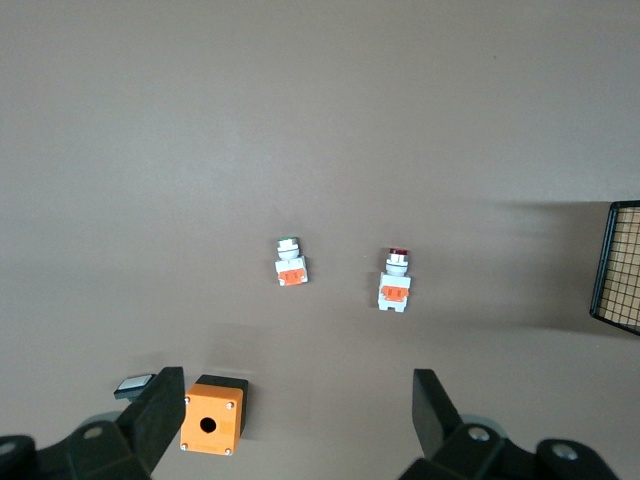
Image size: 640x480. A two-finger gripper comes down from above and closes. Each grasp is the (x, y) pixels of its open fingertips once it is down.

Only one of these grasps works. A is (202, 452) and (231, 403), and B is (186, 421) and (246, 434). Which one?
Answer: B

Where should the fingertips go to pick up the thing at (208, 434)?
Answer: [[190, 410], [249, 417]]

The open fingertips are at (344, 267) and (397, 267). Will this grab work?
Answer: No

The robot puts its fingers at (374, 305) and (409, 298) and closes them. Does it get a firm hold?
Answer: Yes

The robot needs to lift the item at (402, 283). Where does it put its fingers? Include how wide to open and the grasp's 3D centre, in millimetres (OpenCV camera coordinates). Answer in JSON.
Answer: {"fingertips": [[371, 275], [414, 281]], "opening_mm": 59, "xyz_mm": [95, 46, 526]}

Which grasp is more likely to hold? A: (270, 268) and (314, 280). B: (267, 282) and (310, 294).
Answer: A

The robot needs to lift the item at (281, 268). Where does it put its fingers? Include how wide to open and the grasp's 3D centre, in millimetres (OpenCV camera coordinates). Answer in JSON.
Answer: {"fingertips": [[271, 264], [311, 256]], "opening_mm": 57, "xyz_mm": [-44, 22, 531]}

